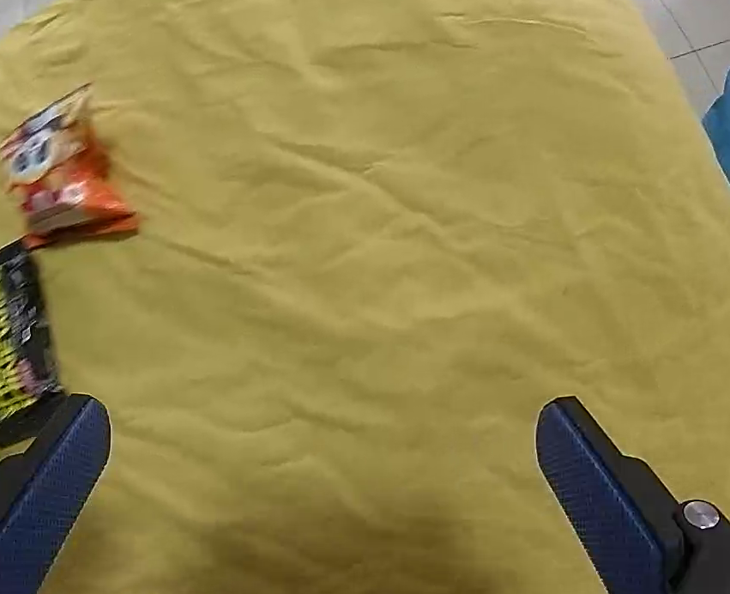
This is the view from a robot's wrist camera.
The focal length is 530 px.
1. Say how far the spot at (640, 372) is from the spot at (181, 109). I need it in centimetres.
My estimate is 29.1 cm.
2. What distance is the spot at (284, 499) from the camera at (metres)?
Maybe 0.260 m.
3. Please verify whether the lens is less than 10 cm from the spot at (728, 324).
Nope
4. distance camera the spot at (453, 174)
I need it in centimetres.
Estimated at 26.4 cm.
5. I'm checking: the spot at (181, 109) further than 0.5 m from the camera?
Nope
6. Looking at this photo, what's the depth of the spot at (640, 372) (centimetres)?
About 24.9 cm.
